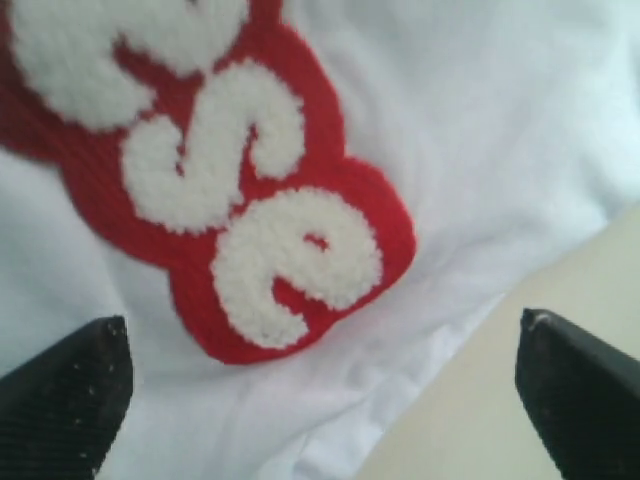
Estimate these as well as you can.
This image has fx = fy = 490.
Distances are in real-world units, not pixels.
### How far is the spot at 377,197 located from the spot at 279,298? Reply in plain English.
The distance is about 3.8 cm.

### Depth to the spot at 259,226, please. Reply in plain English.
It's 12.6 cm away.

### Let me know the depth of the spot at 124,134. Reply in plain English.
It's roughly 10.4 cm from the lens.

